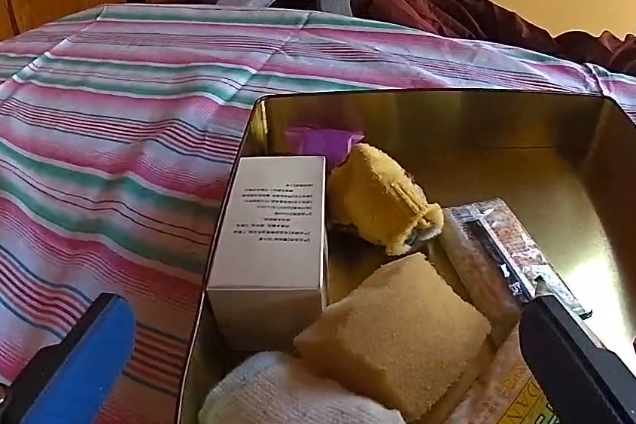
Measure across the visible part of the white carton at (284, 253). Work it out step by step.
Real size ≈ 5.2 cm
Edges: (213, 253), (324, 253)
Apparent size = 324 - 213 = 111 px
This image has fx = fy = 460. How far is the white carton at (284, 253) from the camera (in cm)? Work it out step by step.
Depth = focal length × real size / apparent size = 460 × 5.2 / 111 = 21.5 cm
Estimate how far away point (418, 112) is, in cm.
33.6
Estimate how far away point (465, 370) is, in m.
0.195
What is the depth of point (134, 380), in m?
0.207
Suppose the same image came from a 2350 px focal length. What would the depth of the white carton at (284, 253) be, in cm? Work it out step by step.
Depth = focal length × real size / apparent size = 2350 × 5.2 / 111 = 110.1 cm
